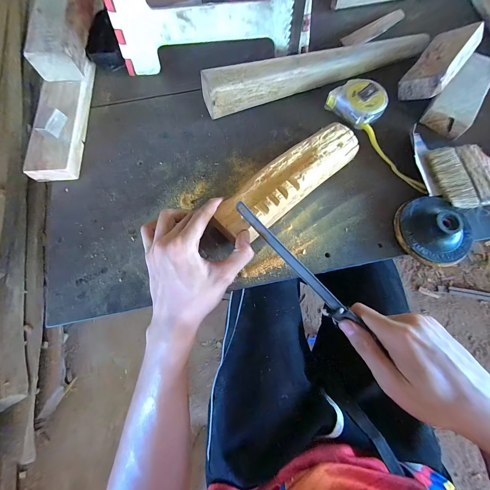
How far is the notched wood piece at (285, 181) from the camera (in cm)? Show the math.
Edge pixels: (222, 234), (350, 129)
True span ≈ 20.8 cm
Span in the image = √((350 - 222)² + (234 - 129)²) = 166 px
Focal length ≈ 240 px
Distance from the camera = focal length · true span / span in the image = 240 · 20.8 / 166 = 30.1 cm
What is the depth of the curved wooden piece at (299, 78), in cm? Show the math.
Edge pixels: (203, 98), (427, 34)
True span ≈ 35.2 cm
Span in the image = √((427 - 203)² + (98 - 34)²) = 233 px
Distance from the camera = focal length · true span / span in the image = 240 · 35.2 / 233 = 36.3 cm
